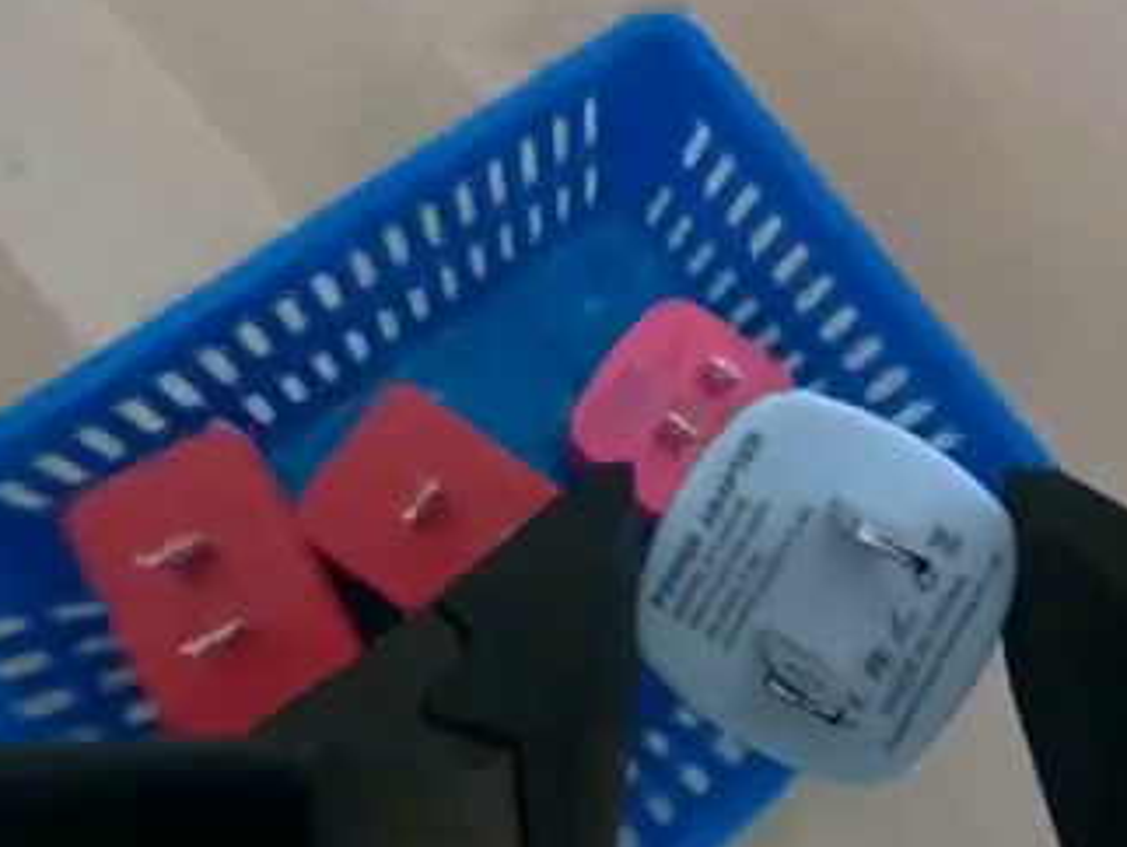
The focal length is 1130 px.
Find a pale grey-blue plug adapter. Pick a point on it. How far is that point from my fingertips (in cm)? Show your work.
Where the fingertips would meet: at (811, 506), depth ~ 10.9 cm
Pale grey-blue plug adapter: at (820, 575), depth ~ 9.8 cm
Ahead = object depth - fingertip depth = 9.8 - 10.9 = -1.1 cm
Right of the fingertips ~ 0.0 cm
Down from the fingertips ~ 0.4 cm
Total distance = sqrt(ahead**2 + right**2 + down**2) = sqrt((-1.1)**2 + 0.0**2 + 0.4**2) = 1.2 cm
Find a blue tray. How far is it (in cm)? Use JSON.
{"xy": [495, 243], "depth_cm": 21.7}
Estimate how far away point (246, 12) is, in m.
0.25
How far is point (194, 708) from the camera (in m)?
0.16
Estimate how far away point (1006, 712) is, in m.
0.23
